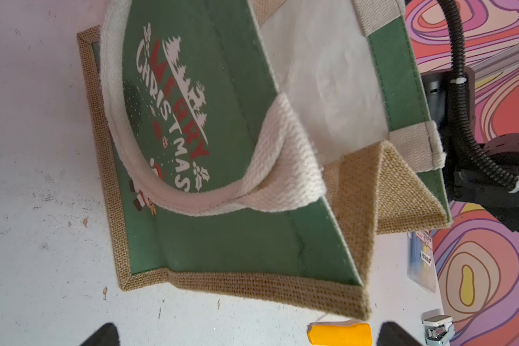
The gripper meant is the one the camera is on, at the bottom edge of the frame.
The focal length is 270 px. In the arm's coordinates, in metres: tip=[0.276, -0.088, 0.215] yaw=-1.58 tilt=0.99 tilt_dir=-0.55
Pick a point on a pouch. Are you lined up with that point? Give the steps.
Pouch: pixel (227, 243)
Where the gripper would land if lowered straight down: (113, 306)
Gap right in the image ≈ 0.020 m
Gap up in the image ≈ 0.038 m
Image right, in the arm's axes = (cos(yaw), sin(yaw)) = (cos(-1.58), sin(-1.58)) = (-0.009, -1.000)
Image up, in the arm's axes = (-sin(yaw), cos(yaw)) = (1.000, -0.009)
Move = gap right × image right + gap up × image up = 0.020 × (-0.009, -1.000) + 0.038 × (1.000, -0.009) = (0.038, -0.020) m
New position = tip + move = (0.276, -0.088) + (0.038, -0.020) = (0.314, -0.108) m
Distance to move = √(0.038² + (-0.020)²) = 0.043 m
Lined up (within 0.02 m)? 0.043 ≥ 0.02, so no
